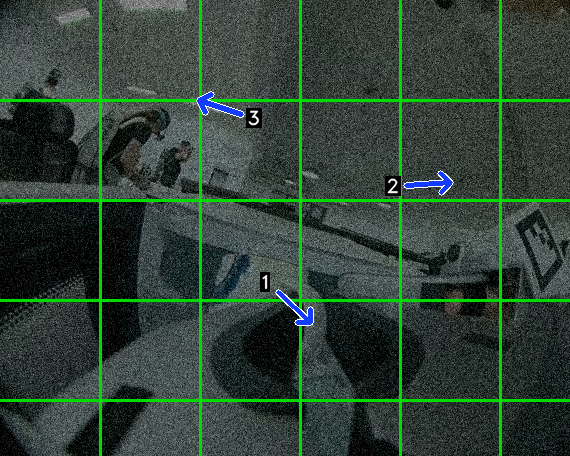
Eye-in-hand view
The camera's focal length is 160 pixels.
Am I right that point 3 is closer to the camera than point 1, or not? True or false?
False

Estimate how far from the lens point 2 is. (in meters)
About 3.07 m

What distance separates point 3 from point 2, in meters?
About 7.44 m

